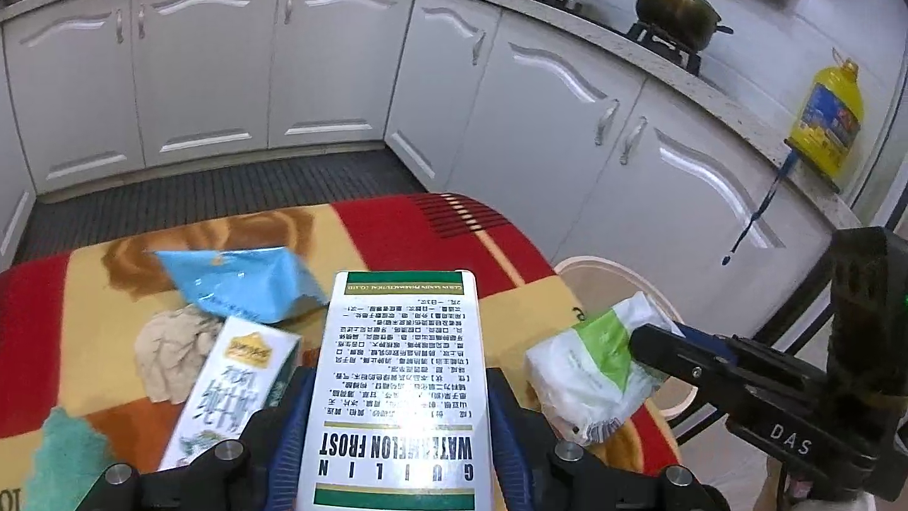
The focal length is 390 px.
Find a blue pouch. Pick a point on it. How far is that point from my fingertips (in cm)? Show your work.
Where the fingertips would meet: pixel (397, 387), depth ≈ 13.1 cm
Blue pouch: pixel (268, 286), depth ≈ 22.1 cm
Forward = object depth − fingertip depth = 22.1 − 13.1 = 9.0 cm
Right of the fingertips ≈ -7.6 cm
Down from the fingertips ≈ -3.4 cm
Distance = √(forward² + right² + down²) = √(9.0² + (-7.6)² + (-3.4)²) = 12.3 cm
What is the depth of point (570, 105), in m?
0.719
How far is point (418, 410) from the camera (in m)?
0.101
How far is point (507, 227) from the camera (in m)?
0.410
